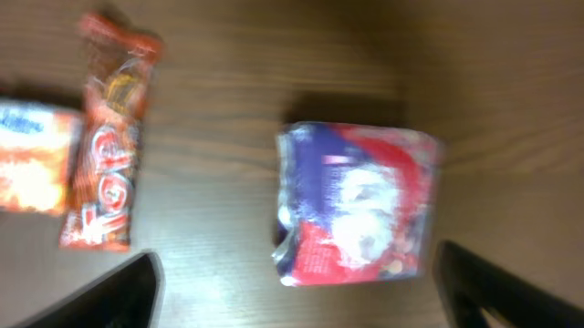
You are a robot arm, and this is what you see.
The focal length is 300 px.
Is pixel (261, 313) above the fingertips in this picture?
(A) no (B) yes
(A) no
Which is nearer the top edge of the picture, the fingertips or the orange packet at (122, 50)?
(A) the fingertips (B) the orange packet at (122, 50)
(B) the orange packet at (122, 50)
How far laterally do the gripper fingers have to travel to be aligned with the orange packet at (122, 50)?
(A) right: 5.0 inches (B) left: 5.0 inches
(B) left: 5.0 inches
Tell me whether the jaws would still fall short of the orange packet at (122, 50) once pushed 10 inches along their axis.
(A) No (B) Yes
(A) No
